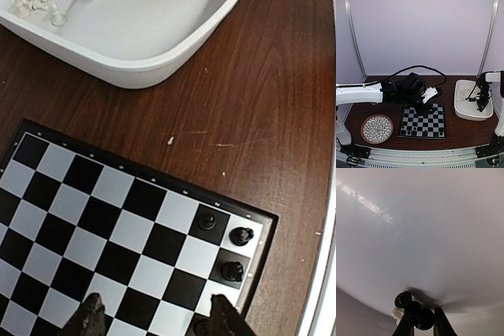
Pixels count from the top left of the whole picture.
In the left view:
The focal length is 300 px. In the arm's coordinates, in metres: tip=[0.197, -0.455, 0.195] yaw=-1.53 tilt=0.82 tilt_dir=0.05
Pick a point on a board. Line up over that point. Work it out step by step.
Board: at (85, 225)
Spot straight below the gripper: (159, 286)
Offset right in the picture ≈ -0.068 m
Offset up in the picture ≈ 0.053 m
Picture right, in the arm's axes = (cos(yaw), sin(yaw)) = (cos(-1.53), sin(-1.53)) = (0.041, -0.999)
Picture up, in the arm's axes = (-sin(yaw), cos(yaw)) = (0.999, 0.041)
Move = offset right × picture right + offset up × picture up = -0.068 × (0.041, -0.999) + 0.053 × (0.999, 0.041) = (0.050, 0.070) m
Goal = tip + move = (0.197, -0.455) + (0.050, 0.070) = (0.247, -0.385) m
Distance to move = √(0.050² + 0.070²) = 0.086 m
Lined up before the move (within 0.02 m)? 0.086 ≥ 0.02, so no
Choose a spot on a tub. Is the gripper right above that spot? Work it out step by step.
Tub: at (133, 64)
Spot straight below the gripper: (159, 286)
Offset right in the picture ≈ -0.023 m
Offset up in the picture ≈ 0.177 m
Picture right, in the arm's axes = (cos(yaw), sin(yaw)) = (cos(-1.53), sin(-1.53)) = (0.041, -0.999)
Picture up, in the arm's axes = (-sin(yaw), cos(yaw)) = (0.999, 0.041)
Move = offset right × picture right + offset up × picture up = -0.023 × (0.041, -0.999) + 0.177 × (0.999, 0.041) = (0.176, 0.030) m
Goal = tip + move = (0.197, -0.455) + (0.176, 0.030) = (0.373, -0.425) m
Distance to move = √(0.176² + 0.030²) = 0.179 m
Lined up (within 0.02 m)? 0.179 ≥ 0.02, so no
